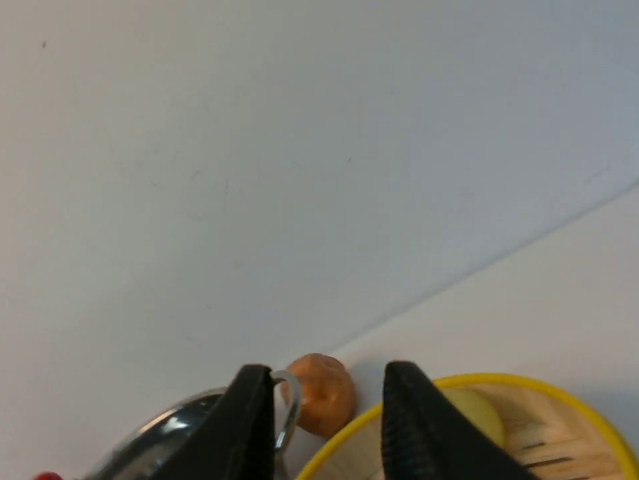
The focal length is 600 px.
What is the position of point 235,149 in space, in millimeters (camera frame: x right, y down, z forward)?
(-79, -84, 564)

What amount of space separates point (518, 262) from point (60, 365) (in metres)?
0.502

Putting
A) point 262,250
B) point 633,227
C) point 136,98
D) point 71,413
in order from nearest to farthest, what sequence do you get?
point 633,227, point 136,98, point 262,250, point 71,413

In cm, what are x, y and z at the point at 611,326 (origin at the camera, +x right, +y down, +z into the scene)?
(20.1, 6.0, 42.2)

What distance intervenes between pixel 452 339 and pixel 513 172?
0.165m

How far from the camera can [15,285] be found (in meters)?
0.632

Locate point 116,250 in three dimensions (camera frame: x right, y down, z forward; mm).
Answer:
(-207, 11, 612)

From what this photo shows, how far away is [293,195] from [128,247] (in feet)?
0.590

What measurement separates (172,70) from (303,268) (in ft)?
0.739

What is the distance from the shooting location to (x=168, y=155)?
0.569m

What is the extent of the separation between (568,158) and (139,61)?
392 mm

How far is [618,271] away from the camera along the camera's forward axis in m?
0.466

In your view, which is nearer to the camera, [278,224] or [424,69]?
[424,69]

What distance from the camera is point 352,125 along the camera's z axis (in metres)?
0.550

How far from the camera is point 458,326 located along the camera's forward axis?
0.532 metres

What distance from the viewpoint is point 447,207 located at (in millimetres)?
578

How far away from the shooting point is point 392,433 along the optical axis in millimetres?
106

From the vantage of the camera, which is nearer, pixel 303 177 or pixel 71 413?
pixel 303 177

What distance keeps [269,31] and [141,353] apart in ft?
1.212

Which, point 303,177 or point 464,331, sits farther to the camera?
point 303,177

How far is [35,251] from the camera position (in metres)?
0.616

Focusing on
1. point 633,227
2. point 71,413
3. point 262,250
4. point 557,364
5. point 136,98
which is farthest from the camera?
point 71,413

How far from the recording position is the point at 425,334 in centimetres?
55.5
